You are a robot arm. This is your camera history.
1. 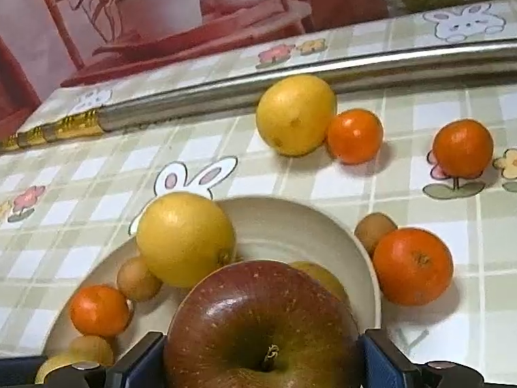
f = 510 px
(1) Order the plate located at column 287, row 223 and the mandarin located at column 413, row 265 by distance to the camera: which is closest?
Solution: mandarin
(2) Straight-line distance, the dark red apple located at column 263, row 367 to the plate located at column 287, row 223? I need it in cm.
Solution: 17
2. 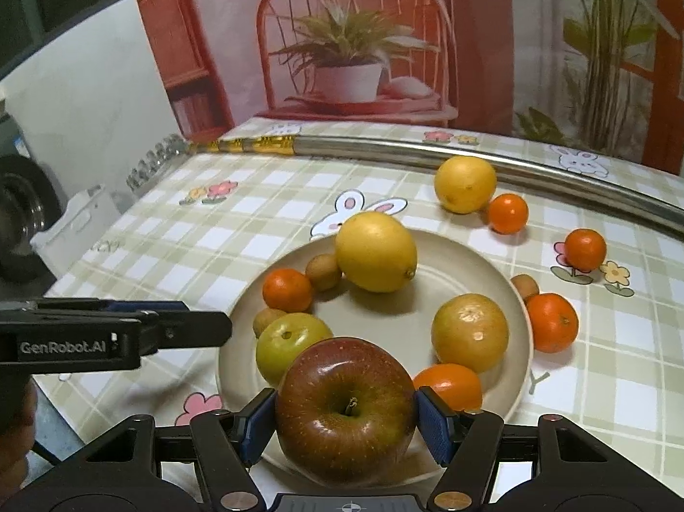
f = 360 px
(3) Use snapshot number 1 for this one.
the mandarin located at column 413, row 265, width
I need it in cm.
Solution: 4
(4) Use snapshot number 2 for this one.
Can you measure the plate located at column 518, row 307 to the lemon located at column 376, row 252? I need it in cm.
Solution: 10
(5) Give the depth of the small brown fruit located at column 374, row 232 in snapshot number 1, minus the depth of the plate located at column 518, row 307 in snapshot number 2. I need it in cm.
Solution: 5
